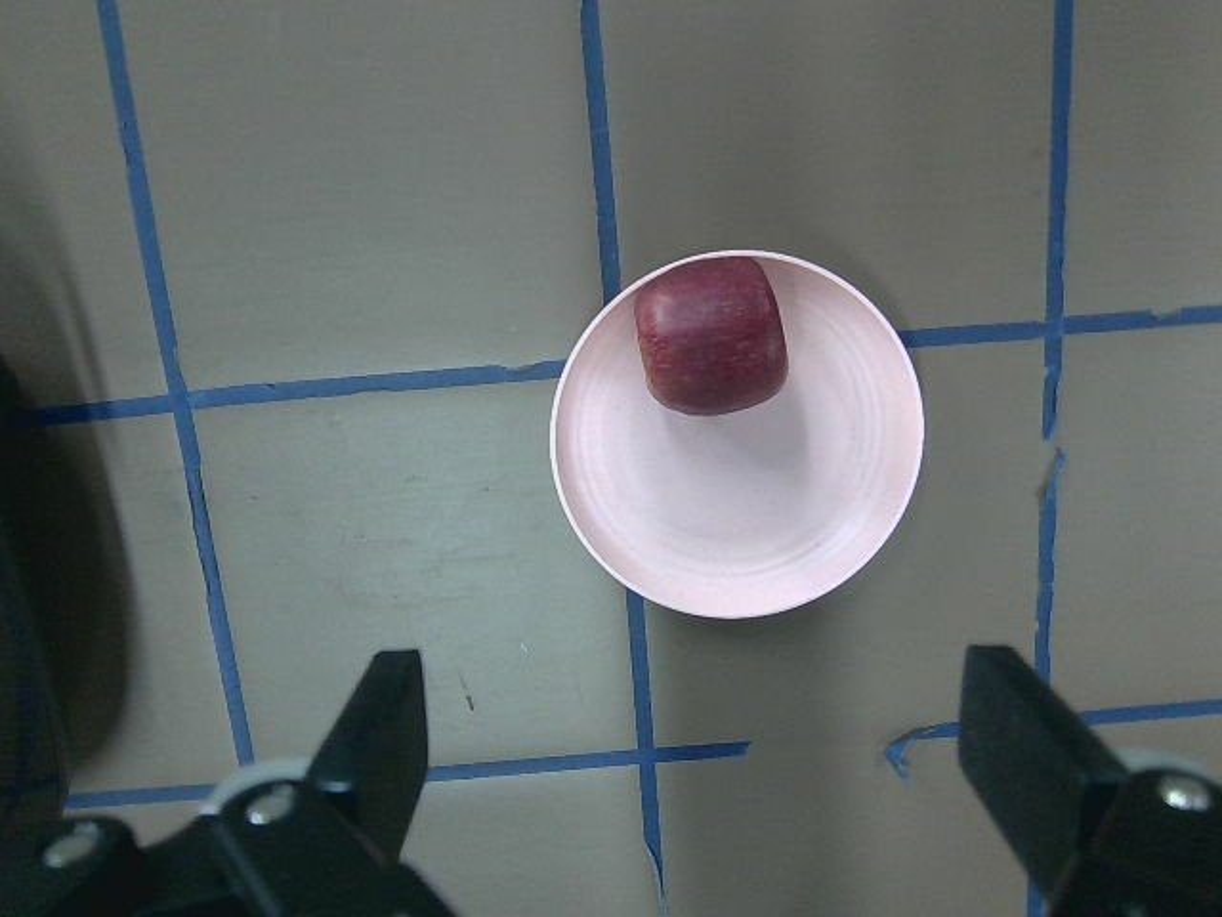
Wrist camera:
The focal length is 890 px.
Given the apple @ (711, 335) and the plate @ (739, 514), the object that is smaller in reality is the apple.
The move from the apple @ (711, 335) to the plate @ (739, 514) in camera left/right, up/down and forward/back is 2.5 centimetres to the right, 8.7 centimetres down and 9.6 centimetres forward.
